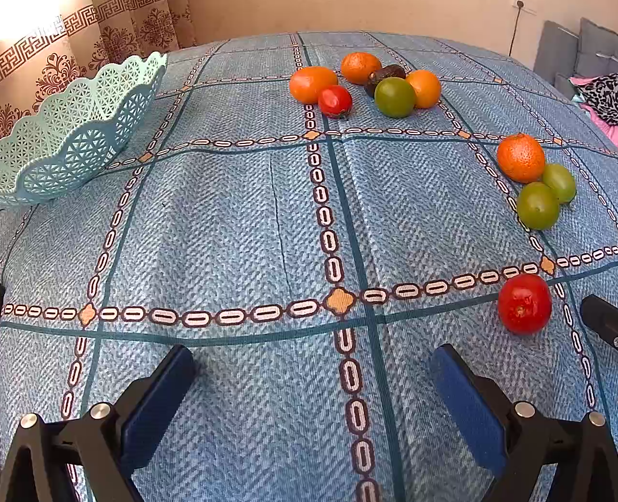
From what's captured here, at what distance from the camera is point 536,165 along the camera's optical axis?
0.508 feet

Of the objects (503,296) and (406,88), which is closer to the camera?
(503,296)

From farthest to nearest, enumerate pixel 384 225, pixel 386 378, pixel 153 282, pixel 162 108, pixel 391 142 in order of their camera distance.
1. pixel 162 108
2. pixel 391 142
3. pixel 384 225
4. pixel 153 282
5. pixel 386 378

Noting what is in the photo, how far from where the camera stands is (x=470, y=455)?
83 mm

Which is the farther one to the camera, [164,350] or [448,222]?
[448,222]

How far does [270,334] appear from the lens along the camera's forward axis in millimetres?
120

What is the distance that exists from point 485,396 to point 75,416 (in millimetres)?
160

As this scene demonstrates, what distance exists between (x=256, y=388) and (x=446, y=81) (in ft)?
1.17

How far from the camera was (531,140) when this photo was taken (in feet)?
0.51

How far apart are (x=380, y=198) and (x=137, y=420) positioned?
0.509 ft

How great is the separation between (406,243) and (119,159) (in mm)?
225

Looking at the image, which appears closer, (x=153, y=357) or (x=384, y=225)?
(x=153, y=357)

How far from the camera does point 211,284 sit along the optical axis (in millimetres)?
134

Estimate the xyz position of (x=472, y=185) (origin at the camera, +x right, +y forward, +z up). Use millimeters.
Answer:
(108, 173, 45)

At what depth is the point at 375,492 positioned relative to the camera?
80mm

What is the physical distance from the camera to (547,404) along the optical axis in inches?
3.43

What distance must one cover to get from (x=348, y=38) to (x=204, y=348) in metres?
0.49

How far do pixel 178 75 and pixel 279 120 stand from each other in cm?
19.9

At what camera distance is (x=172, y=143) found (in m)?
0.20

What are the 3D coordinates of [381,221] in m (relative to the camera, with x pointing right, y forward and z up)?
(0.039, 0.154, 0.016)

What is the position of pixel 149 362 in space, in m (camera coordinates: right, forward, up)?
(-0.069, 0.108, -0.047)

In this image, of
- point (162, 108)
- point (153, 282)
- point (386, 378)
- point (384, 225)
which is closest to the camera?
point (386, 378)

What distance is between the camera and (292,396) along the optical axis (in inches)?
4.09
